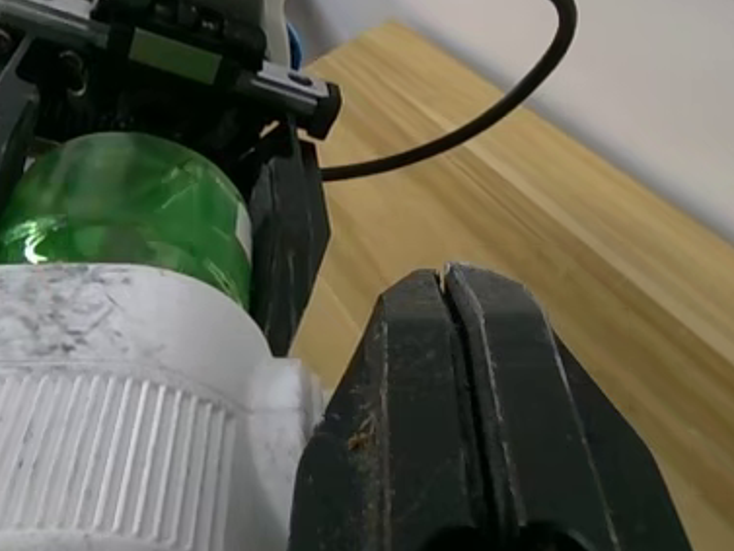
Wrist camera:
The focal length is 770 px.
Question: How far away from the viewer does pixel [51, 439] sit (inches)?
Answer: 2.9 in

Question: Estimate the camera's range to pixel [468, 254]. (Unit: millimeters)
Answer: 488 mm

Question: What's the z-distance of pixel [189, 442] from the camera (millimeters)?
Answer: 78 mm

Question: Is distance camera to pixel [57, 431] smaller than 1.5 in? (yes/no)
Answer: no

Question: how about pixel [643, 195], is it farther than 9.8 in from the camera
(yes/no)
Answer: yes

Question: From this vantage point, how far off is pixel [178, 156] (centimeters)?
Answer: 13.0 cm

